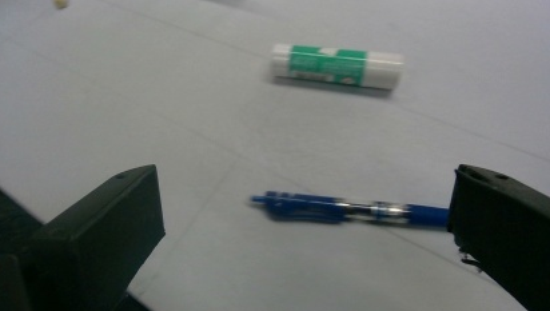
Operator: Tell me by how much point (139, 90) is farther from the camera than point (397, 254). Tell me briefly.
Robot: The front-to-back separation from point (397, 254) back to point (139, 90) is 8.6 centimeters.
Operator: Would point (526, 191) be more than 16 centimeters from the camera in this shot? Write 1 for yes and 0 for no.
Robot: 0
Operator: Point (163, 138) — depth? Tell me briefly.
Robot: The estimated depth of point (163, 138) from the camera is 22.8 centimeters.
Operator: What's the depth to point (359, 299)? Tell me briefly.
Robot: The range from the camera to point (359, 299) is 16.1 centimeters.
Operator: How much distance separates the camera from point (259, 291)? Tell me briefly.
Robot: Relative to the camera, point (259, 291) sits at a depth of 16.9 centimeters.
